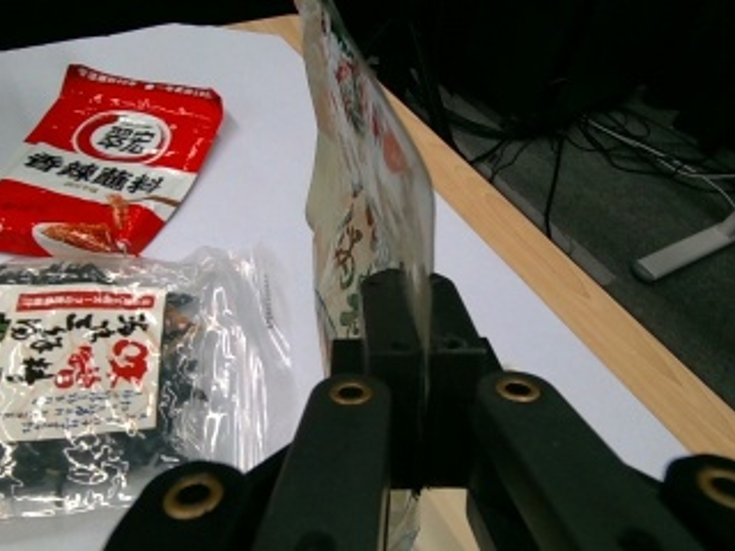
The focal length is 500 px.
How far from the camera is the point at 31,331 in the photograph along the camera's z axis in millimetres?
291

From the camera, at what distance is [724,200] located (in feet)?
5.425

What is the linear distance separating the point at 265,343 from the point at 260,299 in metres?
0.036

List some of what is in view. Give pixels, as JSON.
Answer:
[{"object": "pouch", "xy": [361, 173]}]

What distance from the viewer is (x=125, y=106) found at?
459mm

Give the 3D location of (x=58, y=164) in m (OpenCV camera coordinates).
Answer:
(-0.258, -0.093, 0.409)

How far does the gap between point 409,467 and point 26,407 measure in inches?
10.66

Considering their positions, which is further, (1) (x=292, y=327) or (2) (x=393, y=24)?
(2) (x=393, y=24)

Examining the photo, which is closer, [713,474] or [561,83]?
[713,474]

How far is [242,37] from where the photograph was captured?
59.2 centimetres

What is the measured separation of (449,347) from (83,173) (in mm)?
420

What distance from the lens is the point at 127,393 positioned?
0.922 feet

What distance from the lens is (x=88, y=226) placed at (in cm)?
35.7

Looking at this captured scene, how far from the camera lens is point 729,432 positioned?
36.1 centimetres

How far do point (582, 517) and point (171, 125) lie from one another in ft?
1.562

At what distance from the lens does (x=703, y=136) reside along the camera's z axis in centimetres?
181.0

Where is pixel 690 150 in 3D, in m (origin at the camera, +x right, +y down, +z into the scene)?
(1.171, -0.455, 1.819)

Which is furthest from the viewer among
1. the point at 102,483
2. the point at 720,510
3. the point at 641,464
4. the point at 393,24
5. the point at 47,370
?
the point at 393,24
